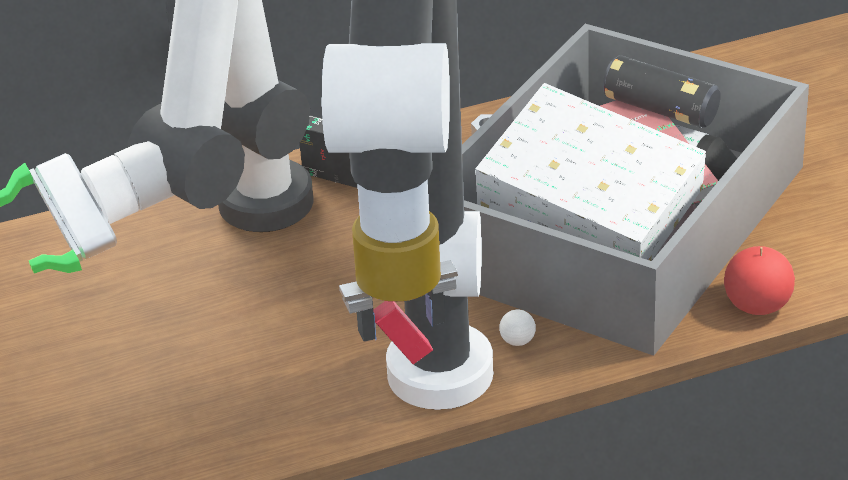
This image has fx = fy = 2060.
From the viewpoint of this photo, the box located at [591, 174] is 2.3 metres away.
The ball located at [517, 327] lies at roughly 2.3 metres from the camera.
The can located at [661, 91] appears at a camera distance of 2.4 metres.
